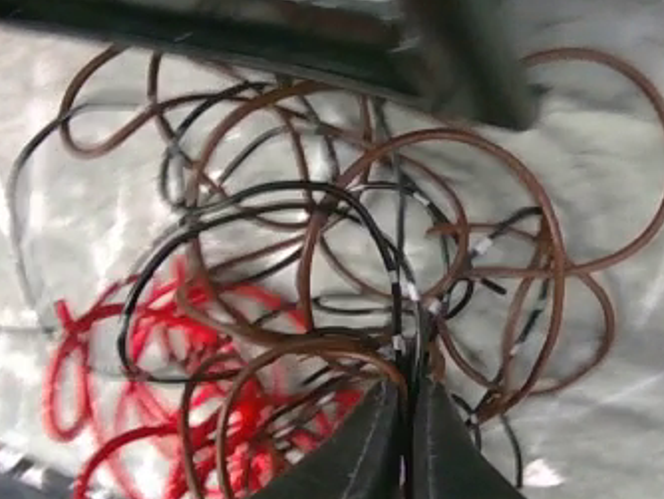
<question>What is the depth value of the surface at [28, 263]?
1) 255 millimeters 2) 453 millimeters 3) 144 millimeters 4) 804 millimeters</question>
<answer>1</answer>
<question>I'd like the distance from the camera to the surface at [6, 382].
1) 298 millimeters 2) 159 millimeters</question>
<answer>1</answer>
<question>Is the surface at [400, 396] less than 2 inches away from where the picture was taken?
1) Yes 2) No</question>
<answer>2</answer>
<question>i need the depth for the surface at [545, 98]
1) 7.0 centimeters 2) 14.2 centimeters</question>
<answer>2</answer>
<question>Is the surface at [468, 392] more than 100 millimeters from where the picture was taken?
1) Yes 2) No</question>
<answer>1</answer>
